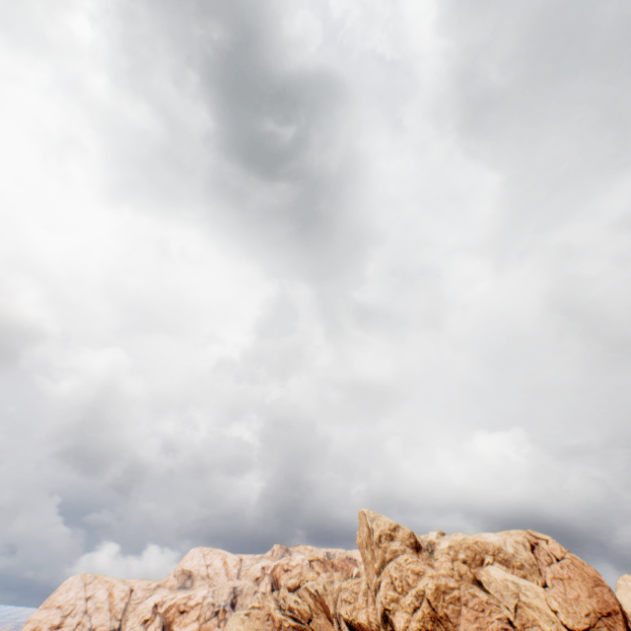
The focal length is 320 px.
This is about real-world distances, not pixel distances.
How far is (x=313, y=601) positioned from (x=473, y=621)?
47.1 metres

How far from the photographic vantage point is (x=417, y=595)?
53281 mm

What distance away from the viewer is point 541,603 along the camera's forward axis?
5469 centimetres

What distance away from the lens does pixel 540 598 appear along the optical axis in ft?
184

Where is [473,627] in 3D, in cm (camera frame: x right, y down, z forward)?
(2429, 4791, 4844)

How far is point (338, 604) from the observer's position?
7312 centimetres

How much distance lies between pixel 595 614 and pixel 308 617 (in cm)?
6164

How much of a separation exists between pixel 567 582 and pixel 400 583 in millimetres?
30422

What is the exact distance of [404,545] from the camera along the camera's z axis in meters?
63.7

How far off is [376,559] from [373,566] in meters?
6.34

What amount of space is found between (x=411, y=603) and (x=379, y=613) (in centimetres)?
693

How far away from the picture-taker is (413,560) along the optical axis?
193ft

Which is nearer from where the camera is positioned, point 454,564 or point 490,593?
point 490,593

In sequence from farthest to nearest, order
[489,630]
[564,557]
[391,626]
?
[564,557] > [391,626] > [489,630]

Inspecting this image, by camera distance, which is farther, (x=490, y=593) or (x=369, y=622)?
(x=369, y=622)

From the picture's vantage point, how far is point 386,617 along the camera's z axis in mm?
54562

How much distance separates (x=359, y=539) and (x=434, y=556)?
16.5m

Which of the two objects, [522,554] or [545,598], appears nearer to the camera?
[545,598]

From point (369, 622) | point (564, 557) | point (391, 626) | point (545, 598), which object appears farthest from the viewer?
point (369, 622)

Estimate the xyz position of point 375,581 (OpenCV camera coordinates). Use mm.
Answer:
(11533, 51373, 61000)

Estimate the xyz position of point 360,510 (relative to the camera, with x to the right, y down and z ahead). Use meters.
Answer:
(10.55, 45.79, 74.19)

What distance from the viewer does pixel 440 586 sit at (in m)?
52.2

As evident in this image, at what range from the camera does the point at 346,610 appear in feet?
226
